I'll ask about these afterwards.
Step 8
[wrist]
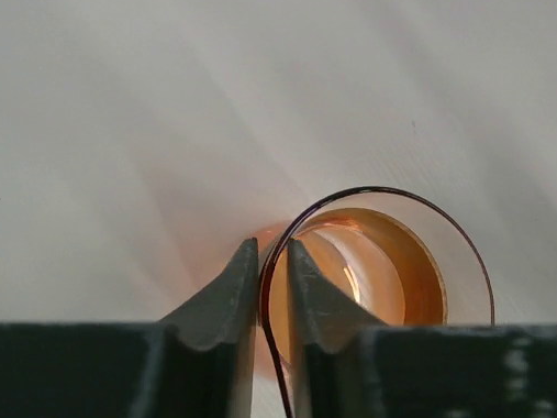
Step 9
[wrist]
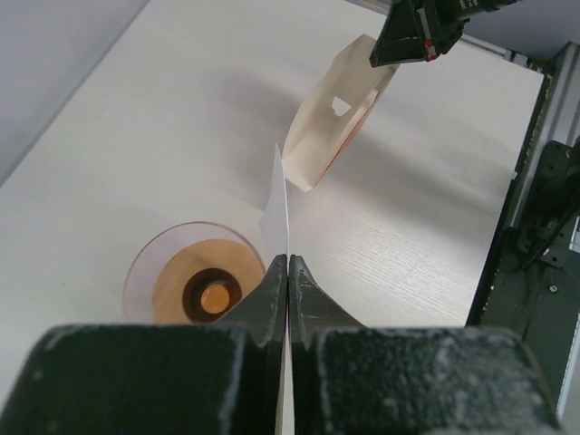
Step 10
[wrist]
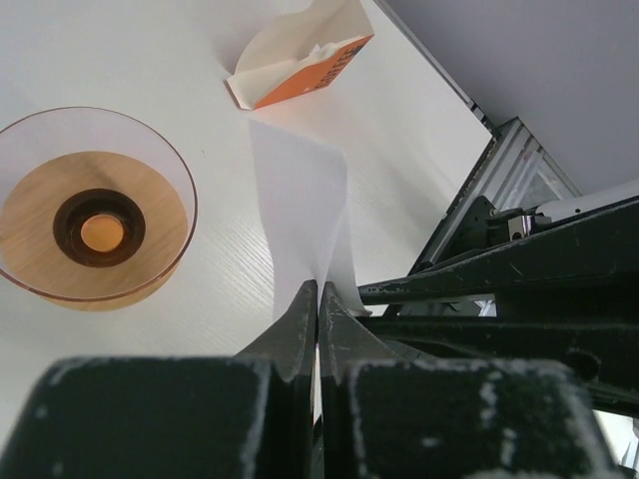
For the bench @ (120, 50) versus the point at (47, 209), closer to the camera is the point at (47, 209).
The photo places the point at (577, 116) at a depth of 66.6 centimetres.
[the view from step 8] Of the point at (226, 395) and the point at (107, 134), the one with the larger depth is the point at (107, 134).
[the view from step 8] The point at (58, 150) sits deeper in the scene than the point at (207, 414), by 17.8 centimetres.
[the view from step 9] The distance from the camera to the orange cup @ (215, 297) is 35.8 centimetres.
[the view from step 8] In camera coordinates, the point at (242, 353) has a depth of 8.3 centimetres.
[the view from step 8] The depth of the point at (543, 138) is 31.8 centimetres.
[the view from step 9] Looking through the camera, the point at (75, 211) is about 52.4 centimetres away.
